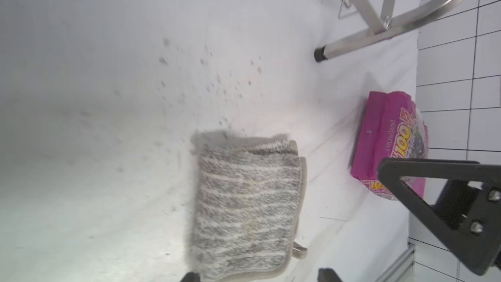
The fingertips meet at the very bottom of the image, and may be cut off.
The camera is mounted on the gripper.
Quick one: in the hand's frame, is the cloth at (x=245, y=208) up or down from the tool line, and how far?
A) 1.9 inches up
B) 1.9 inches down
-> B
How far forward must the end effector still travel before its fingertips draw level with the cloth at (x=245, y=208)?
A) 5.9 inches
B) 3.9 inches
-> B
